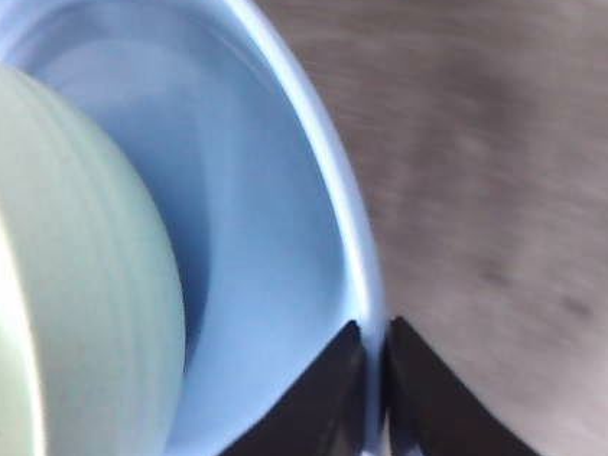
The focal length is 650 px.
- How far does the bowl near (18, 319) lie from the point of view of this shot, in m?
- Roughly 0.106 m.
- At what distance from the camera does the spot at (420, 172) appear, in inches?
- The depth is 7.8 in.
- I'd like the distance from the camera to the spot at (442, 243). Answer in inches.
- About 7.6 in.
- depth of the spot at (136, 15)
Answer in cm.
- About 17.1 cm from the camera.
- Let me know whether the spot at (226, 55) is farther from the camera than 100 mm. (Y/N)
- Y
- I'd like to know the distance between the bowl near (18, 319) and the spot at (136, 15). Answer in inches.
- About 3.7 in, straight-line.
